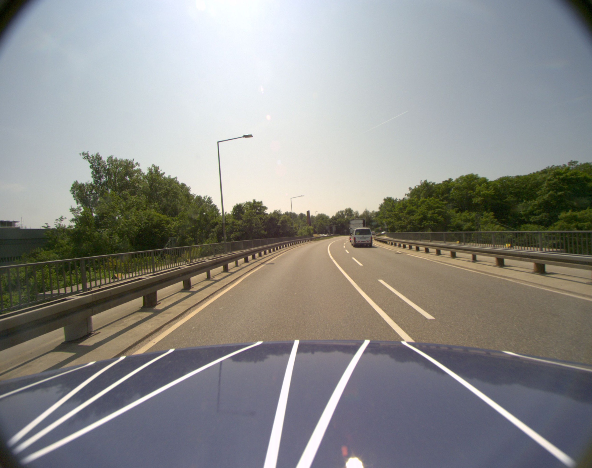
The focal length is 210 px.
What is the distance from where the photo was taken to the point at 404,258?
1244cm

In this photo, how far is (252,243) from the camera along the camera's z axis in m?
20.3

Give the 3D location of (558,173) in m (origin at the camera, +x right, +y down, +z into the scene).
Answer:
(61.52, -14.84, 48.87)

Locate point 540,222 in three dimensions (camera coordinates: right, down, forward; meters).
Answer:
(58.12, -3.23, 49.77)

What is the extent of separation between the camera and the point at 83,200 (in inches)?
1997

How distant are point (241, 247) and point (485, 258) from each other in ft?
50.2

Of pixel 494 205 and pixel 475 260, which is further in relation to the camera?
pixel 494 205

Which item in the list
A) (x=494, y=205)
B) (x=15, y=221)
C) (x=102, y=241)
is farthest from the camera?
(x=15, y=221)

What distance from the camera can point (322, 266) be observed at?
10.1 m

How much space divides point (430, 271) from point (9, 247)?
10947cm

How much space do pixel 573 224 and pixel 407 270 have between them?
165 ft

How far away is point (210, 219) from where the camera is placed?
47488mm

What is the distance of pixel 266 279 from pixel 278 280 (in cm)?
60

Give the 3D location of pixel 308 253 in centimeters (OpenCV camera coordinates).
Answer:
(95, 135, 1672)

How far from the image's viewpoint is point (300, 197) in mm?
40448

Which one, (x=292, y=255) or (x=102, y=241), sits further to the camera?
(x=102, y=241)

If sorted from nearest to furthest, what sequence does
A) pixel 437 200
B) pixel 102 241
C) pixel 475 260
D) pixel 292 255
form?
pixel 475 260, pixel 292 255, pixel 102 241, pixel 437 200

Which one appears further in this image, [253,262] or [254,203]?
[254,203]

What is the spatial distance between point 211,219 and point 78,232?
875 inches

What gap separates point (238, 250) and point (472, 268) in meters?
14.5

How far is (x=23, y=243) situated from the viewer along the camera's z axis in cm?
6721

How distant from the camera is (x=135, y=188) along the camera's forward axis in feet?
176

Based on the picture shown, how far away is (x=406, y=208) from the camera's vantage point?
53.8 m
